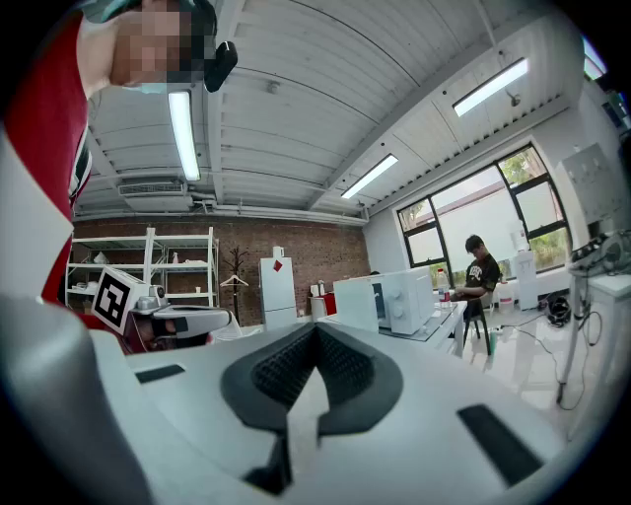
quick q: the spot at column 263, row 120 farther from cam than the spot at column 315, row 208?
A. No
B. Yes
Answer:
A
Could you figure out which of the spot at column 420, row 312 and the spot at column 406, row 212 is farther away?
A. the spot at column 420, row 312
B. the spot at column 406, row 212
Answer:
B
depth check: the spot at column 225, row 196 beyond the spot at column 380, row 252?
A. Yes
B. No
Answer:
B
